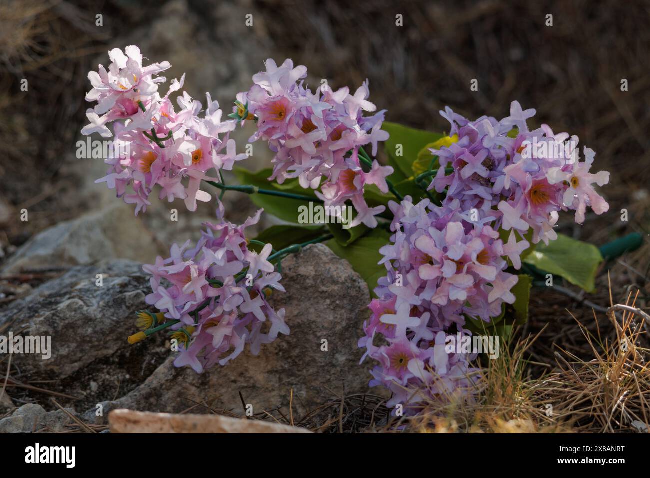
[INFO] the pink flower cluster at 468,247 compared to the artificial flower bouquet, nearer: The pink flower cluster
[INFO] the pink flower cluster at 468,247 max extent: 15.3 centimetres
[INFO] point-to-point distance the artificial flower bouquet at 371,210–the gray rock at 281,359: 10.4 centimetres
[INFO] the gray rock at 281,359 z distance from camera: 60.0 centimetres
